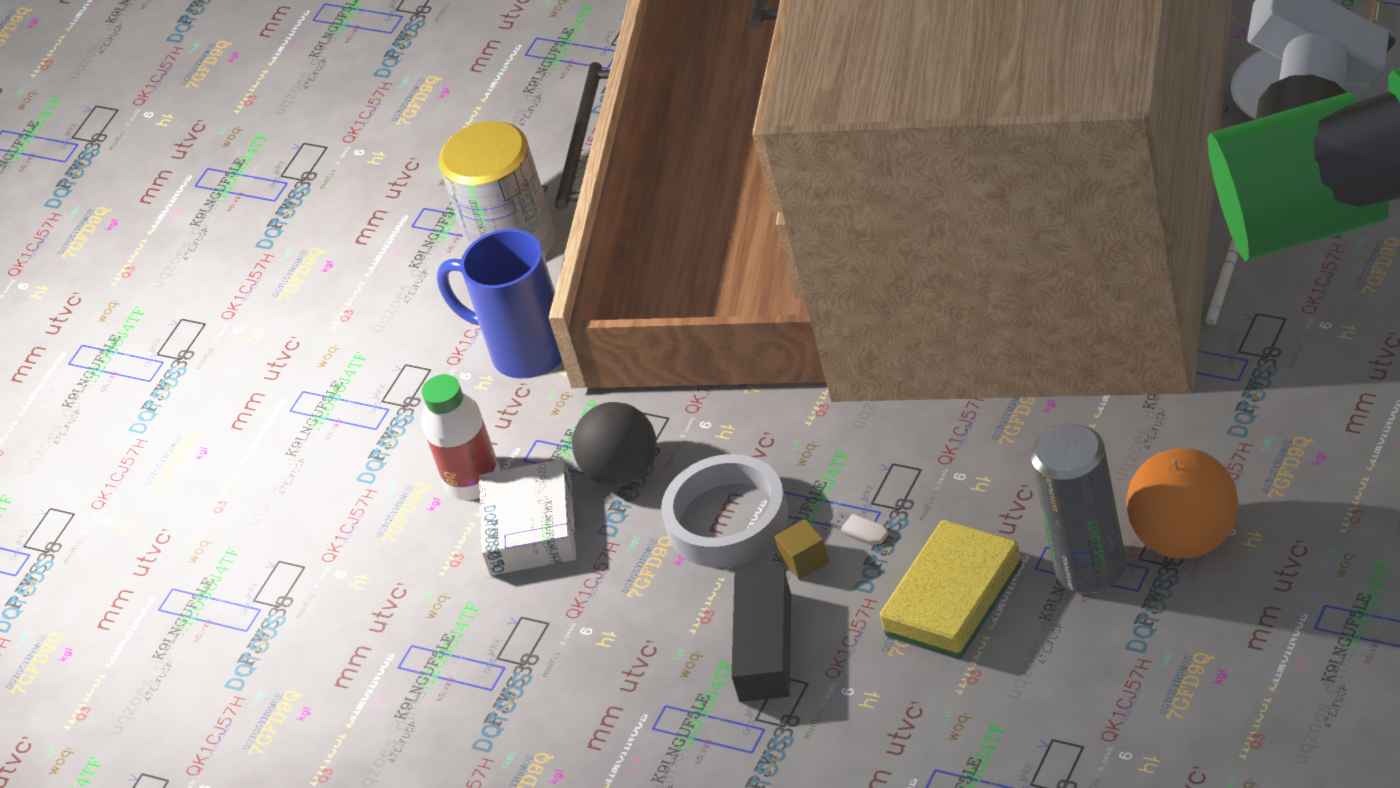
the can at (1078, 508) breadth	0.05 m
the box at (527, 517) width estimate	0.07 m
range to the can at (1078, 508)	2.91 m
